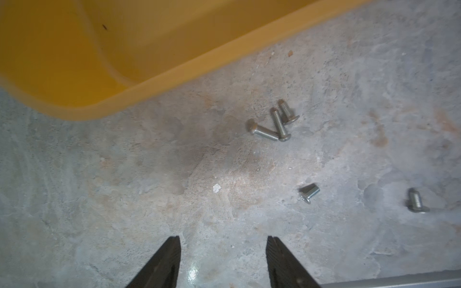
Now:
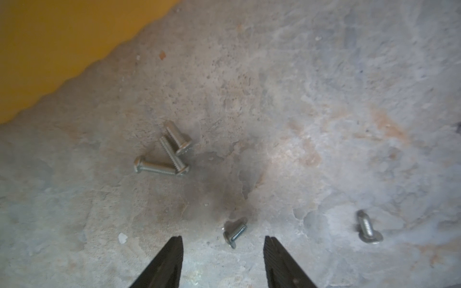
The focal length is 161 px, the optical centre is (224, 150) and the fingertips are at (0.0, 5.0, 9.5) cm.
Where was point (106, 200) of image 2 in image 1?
[214, 155]
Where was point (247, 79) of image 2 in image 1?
[346, 76]
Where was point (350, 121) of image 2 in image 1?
[416, 115]
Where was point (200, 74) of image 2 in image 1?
[313, 69]
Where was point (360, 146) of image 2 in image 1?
[420, 135]
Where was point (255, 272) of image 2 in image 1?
[314, 232]
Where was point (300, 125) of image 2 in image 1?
[377, 114]
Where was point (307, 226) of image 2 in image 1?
[366, 197]
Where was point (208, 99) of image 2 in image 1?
[314, 88]
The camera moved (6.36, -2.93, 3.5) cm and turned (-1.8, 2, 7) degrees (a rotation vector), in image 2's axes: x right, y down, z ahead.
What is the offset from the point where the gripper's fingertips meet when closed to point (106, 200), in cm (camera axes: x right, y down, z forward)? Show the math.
In image 1: (214, 155)
Lens distortion: small
Without the rotation = (214, 155) rotated by (1.8, -2, -7) degrees = (209, 151)
Parallax in x = 209 - 106 = 103 px
Pixels from centre = 209 - 224 = -15 px
Depth = (focal length * move right - pixels from centre * move ahead) / parallax = (161 * 6.36 - (-15) * 3.5) / 103 = (1023.96 - (-52.5)) / 103 = 1076.46 / 103 = 10.5 cm
Right of the camera ≈ -7.7 cm
Down from the camera ≈ 2.9 cm
Offset = (right, down, depth) - fingertips = (-7.7, 2.9, 10.5) - (0.0, 5.0, 9.5) = (-7.7, -2.1, 1.0) cm
Between the fingers? no
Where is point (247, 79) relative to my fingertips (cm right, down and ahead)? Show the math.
In image 1: (346, 76)
Lens distortion: small
Without the rotation = (346, 76) rotated by (1.8, -2, -7) degrees = (329, 58)
Parallax in x = 329 - 247 = 82 px
Pixels from centre = 329 - 224 = 105 px
Depth = (focal length * move right - pixels from centre * move ahead) / parallax = (161 * 6.36 - 105 * 3.5) / 82 = (1023.96 - 367.5) / 82 = 656.46 / 82 = 8.0 cm
Right of the camera ≈ 1.2 cm
Down from the camera ≈ -3.3 cm
Offset = (right, down, depth) - fingertips = (1.2, -3.3, 8.0) - (0.0, 5.0, 9.5) = (1.2, -8.3, -1.5) cm
Between the fingers? no
